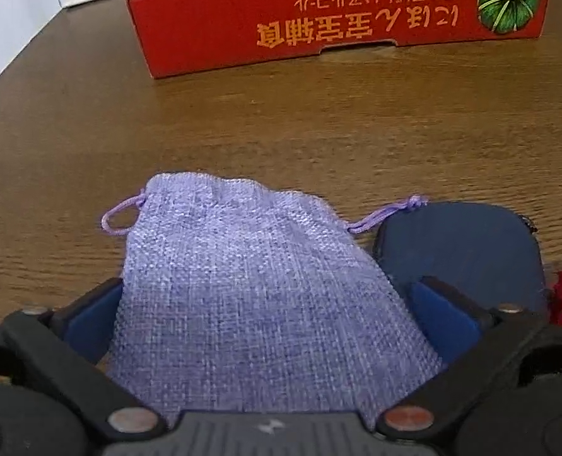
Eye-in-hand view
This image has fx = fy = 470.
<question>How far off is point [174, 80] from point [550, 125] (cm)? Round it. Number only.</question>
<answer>27</answer>
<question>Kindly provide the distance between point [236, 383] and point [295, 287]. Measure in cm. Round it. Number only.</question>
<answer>4</answer>
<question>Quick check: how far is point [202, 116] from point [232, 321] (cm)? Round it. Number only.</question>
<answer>20</answer>
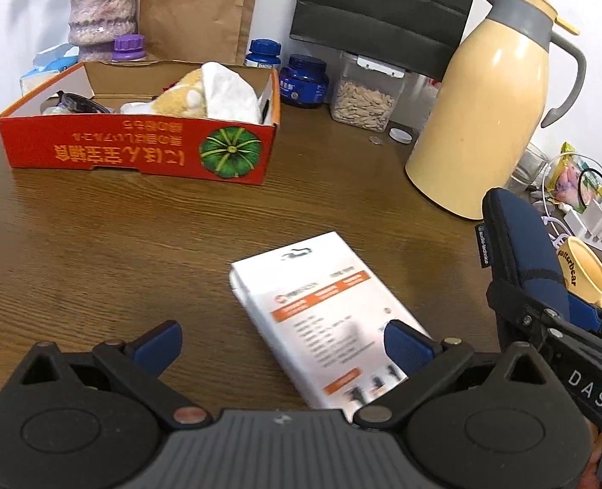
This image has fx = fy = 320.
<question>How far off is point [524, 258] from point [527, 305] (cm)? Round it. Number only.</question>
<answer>3</answer>
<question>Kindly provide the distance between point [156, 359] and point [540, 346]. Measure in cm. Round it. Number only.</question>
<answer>17</answer>
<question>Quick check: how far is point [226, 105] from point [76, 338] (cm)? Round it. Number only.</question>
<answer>26</answer>
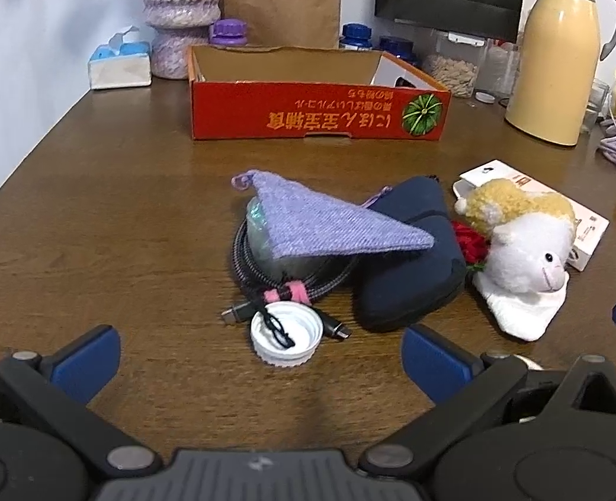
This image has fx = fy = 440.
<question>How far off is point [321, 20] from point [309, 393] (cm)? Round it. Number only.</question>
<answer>65</answer>
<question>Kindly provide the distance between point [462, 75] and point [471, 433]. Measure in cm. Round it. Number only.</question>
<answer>80</answer>
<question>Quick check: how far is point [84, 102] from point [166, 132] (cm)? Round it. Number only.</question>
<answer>20</answer>
